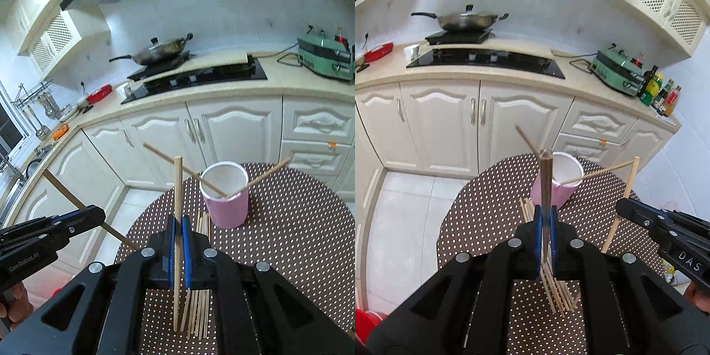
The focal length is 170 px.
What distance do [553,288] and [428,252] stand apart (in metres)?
0.874

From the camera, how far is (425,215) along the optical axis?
2.983 feet

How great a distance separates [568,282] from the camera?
27.6 centimetres

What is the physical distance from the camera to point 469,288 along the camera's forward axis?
0.057 m

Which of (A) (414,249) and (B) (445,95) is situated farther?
(A) (414,249)

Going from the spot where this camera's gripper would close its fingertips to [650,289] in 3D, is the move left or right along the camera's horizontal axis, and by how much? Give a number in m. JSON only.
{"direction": "right", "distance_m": 0.037}

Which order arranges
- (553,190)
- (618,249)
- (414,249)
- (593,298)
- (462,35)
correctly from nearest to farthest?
(593,298), (553,190), (618,249), (462,35), (414,249)

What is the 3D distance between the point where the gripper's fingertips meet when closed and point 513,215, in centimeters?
22.0

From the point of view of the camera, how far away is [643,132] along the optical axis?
816 millimetres

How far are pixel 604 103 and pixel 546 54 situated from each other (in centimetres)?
34.5

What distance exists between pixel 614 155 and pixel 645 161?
0.334 m

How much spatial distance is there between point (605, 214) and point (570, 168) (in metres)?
0.165

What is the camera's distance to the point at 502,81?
0.564 meters

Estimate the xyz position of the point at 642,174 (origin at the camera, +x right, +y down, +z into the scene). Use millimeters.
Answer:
(869, -18, 1134)

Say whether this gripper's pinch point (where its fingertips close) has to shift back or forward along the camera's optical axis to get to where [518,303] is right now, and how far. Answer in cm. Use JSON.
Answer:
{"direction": "forward", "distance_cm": 10.6}

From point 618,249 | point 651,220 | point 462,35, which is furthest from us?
point 462,35

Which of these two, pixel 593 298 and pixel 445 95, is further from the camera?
pixel 445 95

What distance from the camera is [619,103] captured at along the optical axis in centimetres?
65.7

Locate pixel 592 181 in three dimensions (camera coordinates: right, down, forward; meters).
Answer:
(0.164, 0.012, 0.444)

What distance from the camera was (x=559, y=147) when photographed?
2.950 feet

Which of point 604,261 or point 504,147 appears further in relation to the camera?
point 504,147

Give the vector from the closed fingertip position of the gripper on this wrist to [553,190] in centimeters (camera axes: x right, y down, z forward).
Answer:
(2.5, -0.6, 15.9)

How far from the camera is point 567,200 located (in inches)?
15.39

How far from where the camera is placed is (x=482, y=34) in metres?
0.519

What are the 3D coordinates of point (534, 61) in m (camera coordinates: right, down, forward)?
(-0.001, -0.567, 0.685)

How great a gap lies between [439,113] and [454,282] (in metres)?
0.796

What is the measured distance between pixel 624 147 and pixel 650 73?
535mm
